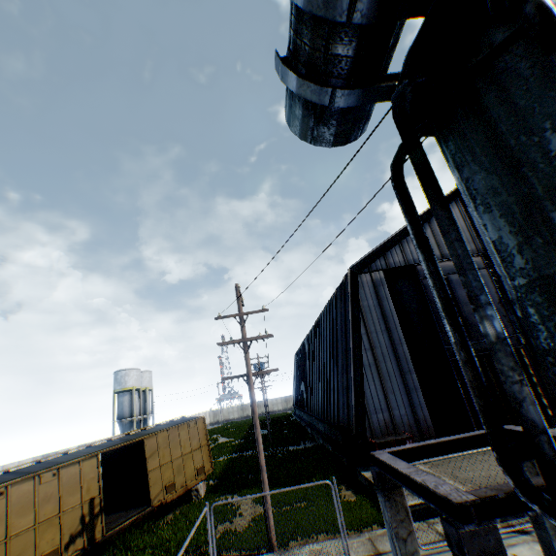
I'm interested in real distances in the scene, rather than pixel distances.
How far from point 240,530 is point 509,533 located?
30.2ft

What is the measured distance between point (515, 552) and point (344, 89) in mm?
11720

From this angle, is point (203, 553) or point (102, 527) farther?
point (102, 527)

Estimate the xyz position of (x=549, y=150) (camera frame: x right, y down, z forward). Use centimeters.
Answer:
(120, -56, 141)

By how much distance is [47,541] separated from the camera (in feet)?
35.8

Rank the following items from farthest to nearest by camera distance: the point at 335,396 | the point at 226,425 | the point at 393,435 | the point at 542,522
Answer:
the point at 226,425 > the point at 335,396 > the point at 393,435 > the point at 542,522

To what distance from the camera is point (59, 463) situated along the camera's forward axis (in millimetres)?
12152

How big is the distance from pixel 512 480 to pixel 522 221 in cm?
137

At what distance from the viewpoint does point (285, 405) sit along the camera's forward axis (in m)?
77.4

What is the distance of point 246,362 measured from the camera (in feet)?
41.4

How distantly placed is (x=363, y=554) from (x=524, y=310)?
11095 mm

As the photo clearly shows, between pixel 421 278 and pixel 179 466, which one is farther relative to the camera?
pixel 421 278

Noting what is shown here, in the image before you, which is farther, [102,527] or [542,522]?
[102,527]

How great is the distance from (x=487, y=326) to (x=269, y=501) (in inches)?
488

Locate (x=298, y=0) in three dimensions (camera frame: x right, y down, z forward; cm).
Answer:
(11, -162, 180)

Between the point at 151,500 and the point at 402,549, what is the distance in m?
15.1

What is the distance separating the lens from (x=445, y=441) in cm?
495

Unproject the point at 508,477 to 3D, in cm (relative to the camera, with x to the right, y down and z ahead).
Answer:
(125, 109, 174)

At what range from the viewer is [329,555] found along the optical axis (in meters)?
9.50

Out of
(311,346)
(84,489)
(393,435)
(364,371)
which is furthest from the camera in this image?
(311,346)

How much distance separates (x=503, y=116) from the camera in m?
1.56

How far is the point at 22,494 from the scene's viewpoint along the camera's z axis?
35.3 feet

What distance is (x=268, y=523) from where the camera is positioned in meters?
10.8
